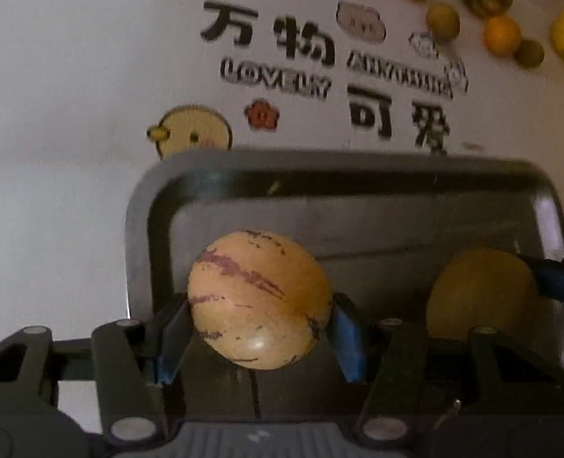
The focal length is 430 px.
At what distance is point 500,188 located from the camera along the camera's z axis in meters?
0.28

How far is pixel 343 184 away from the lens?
22.6 cm

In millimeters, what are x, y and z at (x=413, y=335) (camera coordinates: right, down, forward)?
(31, 26, 97)

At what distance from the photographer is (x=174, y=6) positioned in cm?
21.9

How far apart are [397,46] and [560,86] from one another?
21.6cm

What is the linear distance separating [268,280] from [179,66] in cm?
14.2

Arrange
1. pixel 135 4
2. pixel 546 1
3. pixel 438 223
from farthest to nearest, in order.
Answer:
pixel 546 1 → pixel 438 223 → pixel 135 4

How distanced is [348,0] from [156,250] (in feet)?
0.70

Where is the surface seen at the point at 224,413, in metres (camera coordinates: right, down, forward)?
(-0.026, 0.086, 0.184)

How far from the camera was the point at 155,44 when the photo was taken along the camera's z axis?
211mm

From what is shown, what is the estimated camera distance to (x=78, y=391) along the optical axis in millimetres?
165

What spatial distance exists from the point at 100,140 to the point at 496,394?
0.19 meters

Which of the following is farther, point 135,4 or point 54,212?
point 135,4

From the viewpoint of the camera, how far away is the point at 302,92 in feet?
0.78

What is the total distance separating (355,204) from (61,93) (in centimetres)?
16.7

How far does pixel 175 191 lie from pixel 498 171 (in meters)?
0.21

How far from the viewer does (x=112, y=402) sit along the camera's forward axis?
6.7 cm

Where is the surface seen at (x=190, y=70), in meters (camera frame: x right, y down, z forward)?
(-0.049, -0.085, 0.215)

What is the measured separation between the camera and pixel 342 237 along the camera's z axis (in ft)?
0.74

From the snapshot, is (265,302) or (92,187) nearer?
(265,302)

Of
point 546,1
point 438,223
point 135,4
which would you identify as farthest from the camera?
point 546,1

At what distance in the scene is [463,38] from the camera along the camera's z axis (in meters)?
0.30

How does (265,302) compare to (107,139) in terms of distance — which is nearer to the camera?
(265,302)
